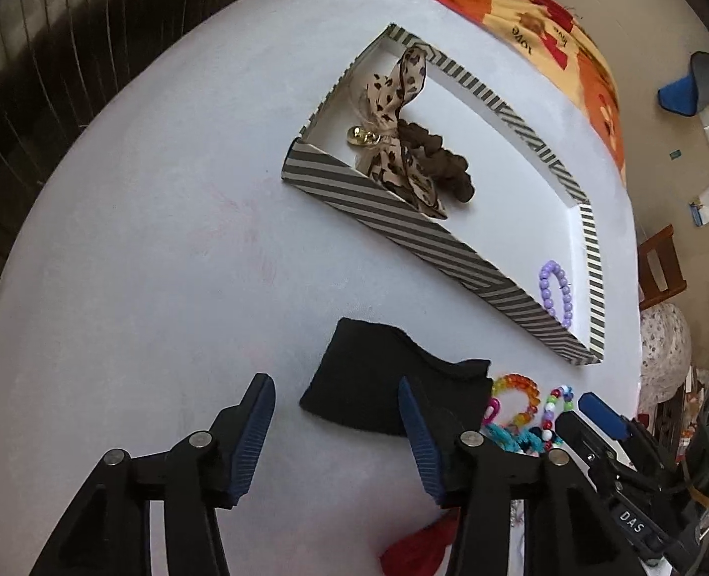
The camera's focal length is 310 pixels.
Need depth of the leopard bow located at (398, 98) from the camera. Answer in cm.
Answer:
Approx. 17.4 cm.
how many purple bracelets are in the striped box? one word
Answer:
One
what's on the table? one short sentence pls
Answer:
A striped box with hair accessories and a bracelet in it, a black cloth, some colorful beaded bracelets and a red cloth-like item.
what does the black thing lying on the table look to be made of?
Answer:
Some kind of fabric
